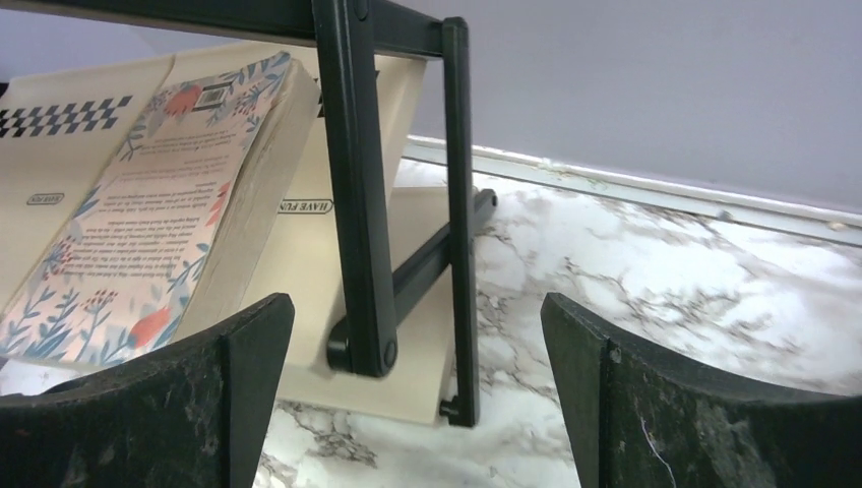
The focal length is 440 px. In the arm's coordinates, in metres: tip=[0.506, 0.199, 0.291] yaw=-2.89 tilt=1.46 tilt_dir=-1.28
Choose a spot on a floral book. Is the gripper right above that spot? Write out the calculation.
Floral book: at (154, 219)
Spot straight below the gripper: (511, 438)
Gap right in the picture ~ -0.154 m
Gap up in the picture ~ 0.077 m
Picture right, in the arm's axes = (cos(yaw), sin(yaw)) = (cos(-2.89), sin(-2.89)) = (-0.969, -0.249)
Picture up, in the arm's axes = (-sin(yaw), cos(yaw)) = (0.249, -0.969)
Move = gap right * picture right + gap up * picture up = -0.154 * (-0.969, -0.249) + 0.077 * (0.249, -0.969) = (0.168, -0.036) m
Goal = tip + move = (0.506, 0.199) + (0.168, -0.036) = (0.674, 0.163) m
Distance to move = sqrt(0.168**2 + (-0.036)**2) = 0.172 m
Lined up (within 0.02 m)? 0.172 >= 0.02, so no
